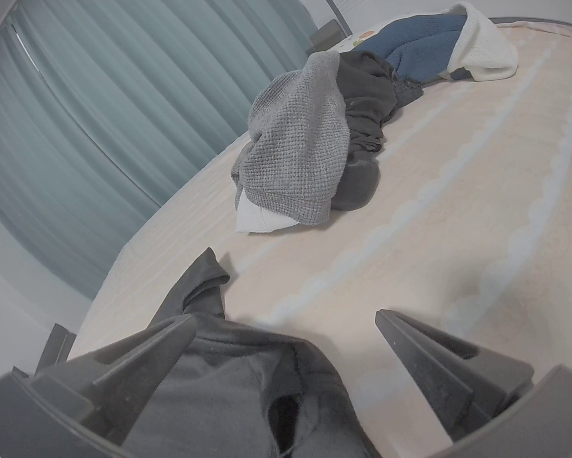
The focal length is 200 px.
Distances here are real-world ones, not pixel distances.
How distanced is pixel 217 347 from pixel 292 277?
0.078 meters

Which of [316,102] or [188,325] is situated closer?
[188,325]

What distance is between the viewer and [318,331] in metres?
0.119

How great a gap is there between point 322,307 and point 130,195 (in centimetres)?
165.9

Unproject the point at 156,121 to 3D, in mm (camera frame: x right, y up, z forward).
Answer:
(-858, 697, 1044)

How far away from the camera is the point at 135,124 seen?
39.48 inches

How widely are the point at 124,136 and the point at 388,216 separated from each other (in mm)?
1584

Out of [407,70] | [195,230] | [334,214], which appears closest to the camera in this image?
[334,214]

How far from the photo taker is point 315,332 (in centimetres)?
12.0

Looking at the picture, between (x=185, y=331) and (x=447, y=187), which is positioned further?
(x=447, y=187)

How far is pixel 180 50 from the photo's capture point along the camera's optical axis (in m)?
0.848

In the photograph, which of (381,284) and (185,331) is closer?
(185,331)

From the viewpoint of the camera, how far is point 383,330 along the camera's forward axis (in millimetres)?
85

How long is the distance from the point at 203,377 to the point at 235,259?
0.125 m

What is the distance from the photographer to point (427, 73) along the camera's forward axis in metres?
0.202

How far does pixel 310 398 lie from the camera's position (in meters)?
0.081

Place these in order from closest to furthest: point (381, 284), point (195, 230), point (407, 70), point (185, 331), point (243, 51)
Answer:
point (185, 331) → point (381, 284) → point (407, 70) → point (195, 230) → point (243, 51)

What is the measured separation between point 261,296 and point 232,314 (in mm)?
33

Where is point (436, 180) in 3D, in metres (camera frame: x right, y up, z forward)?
(0.122, 0.037, 0.134)

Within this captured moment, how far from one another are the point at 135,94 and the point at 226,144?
719mm

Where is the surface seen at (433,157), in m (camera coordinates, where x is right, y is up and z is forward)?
(0.136, 0.064, 0.149)

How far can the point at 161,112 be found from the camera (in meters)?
1.022

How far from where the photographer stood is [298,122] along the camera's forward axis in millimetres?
143
